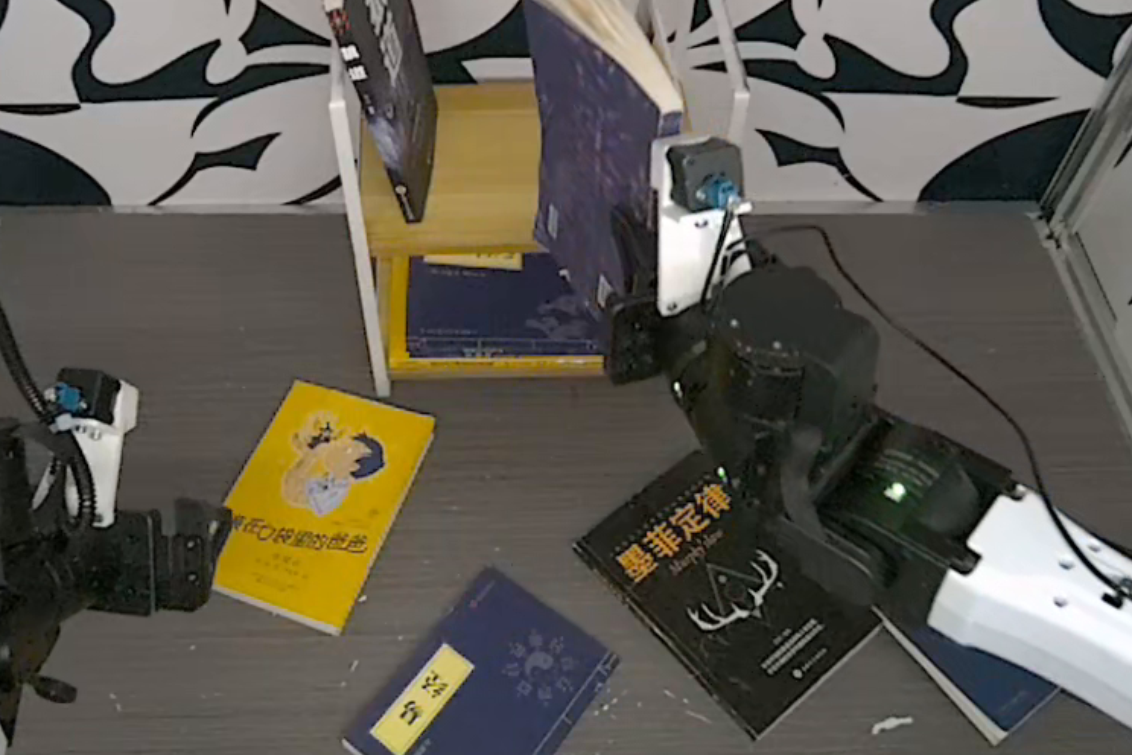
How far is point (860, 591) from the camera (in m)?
0.521
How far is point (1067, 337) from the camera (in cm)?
117.0
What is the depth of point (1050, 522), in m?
0.506
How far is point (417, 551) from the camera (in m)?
0.983
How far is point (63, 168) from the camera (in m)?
1.244
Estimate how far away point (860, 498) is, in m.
0.526
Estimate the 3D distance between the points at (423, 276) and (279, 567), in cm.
29.7
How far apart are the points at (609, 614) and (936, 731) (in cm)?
26.3
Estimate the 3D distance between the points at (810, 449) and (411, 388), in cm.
59.8
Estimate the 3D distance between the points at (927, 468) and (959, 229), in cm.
81.1
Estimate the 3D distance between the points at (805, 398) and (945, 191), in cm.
86.2
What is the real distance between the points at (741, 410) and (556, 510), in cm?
48.2
